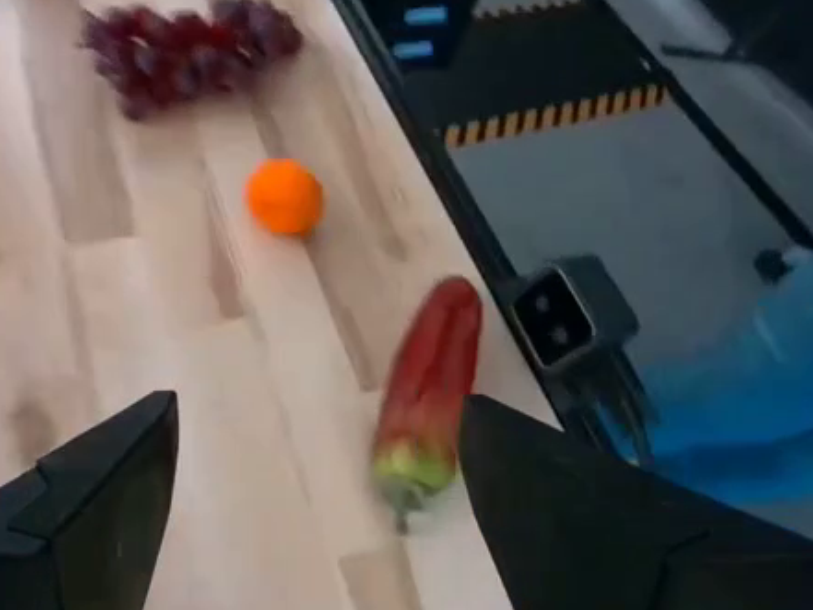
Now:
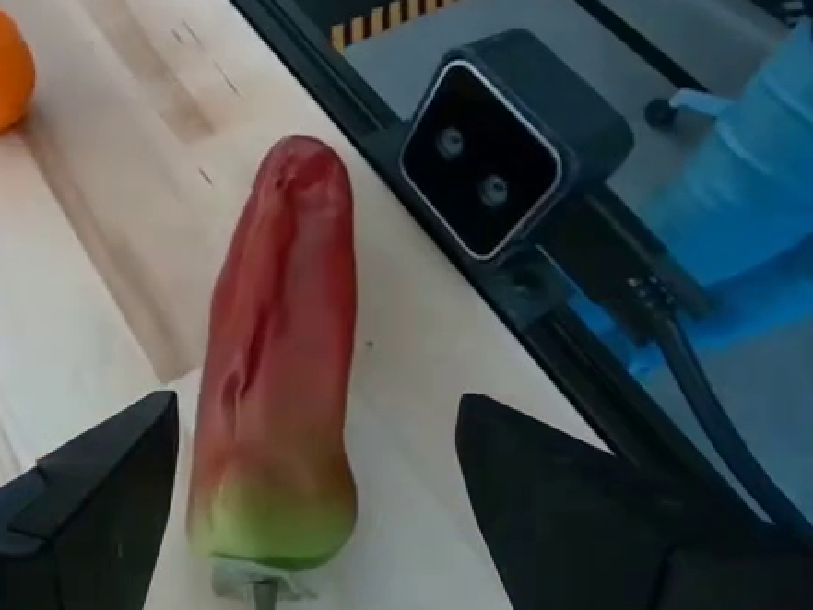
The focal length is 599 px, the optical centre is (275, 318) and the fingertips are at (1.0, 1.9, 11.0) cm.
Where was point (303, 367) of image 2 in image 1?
[444, 399]
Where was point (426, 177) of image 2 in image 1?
[525, 316]
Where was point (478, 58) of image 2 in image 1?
[564, 266]
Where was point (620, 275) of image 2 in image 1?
[618, 397]
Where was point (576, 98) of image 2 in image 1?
[612, 302]
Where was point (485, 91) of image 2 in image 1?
[565, 284]
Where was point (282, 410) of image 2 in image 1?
[431, 417]
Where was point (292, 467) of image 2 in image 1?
[432, 444]
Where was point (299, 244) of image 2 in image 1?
[452, 339]
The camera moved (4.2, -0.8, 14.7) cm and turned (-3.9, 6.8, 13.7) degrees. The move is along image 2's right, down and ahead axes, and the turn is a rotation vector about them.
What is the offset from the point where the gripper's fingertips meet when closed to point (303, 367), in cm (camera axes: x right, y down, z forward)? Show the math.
In image 1: (444, 399)
Lens distortion: small
Without the rotation = (444, 399) rotated by (3.9, -6.8, -13.7) degrees = (378, 324)
Parallax in x = 378 - 303 = 75 px
Pixels from centre = 378 - 275 = 103 px
Depth = (focal length * move right - pixels from centre * move ahead) / parallax = (599 * 4.2 - 103 * 14.7) / 75 = (2515.8 - 1514.1) / 75 = 1001.7 / 75 = 13.4 cm
Right of the camera = (x - centre x) * depth / focal length = (303 - 275) * 13.4 / 599 = 0.6 cm
Down from the camera = (y - centre y) * depth / focal length = (367 - 318) * 13.4 / 599 = 1.1 cm
From the fingertips = (right, down, depth) - fingertips = (0.6, 1.1, 13.4) - (1.0, 1.9, 11.0) = (-0.4, -0.8, 2.4) cm
Would the fingertips close on that exact spot? no
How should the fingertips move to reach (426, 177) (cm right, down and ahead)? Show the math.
In image 1: (525, 316)
Lens distortion: small
Without the rotation = (525, 316) rotated by (3.9, -6.8, -13.7) degrees = (435, 227)
Parallax in y = 227 - 177 = 50 px
Pixels from centre = 227 - 318 = -91 px
Depth = (focal length * move down - pixels from centre * move ahead) / parallax = (599 * (-0.8) - (-91) * 14.7) / 50 = (-479.2 - (-1337.7)) / 50 = 858.5 / 50 = 17.2 cm
Right of the camera = (x - centre x) * depth / focal length = (426 - 275) * 17.2 / 599 = 4.3 cm
Down from the camera = (y - centre y) * depth / focal length = (177 - 318) * 17.2 / 599 = -4.0 cm
From the fingertips = (right, down, depth) - fingertips = (4.3, -4.0, 17.2) - (1.0, 1.9, 11.0) = (3.3, -5.9, 6.2) cm
Would the fingertips close on that exact spot? no
